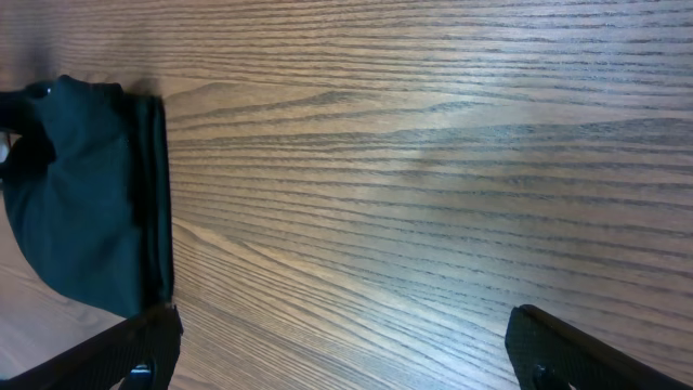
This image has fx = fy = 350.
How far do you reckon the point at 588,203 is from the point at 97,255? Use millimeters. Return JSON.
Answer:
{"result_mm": 399}
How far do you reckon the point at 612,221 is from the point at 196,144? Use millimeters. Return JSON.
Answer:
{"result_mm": 276}
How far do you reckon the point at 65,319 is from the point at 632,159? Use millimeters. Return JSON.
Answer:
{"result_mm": 620}
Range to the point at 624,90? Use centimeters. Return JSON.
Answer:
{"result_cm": 15.1}
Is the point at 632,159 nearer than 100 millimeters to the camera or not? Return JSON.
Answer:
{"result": false}
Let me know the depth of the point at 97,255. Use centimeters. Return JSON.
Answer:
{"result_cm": 33.8}
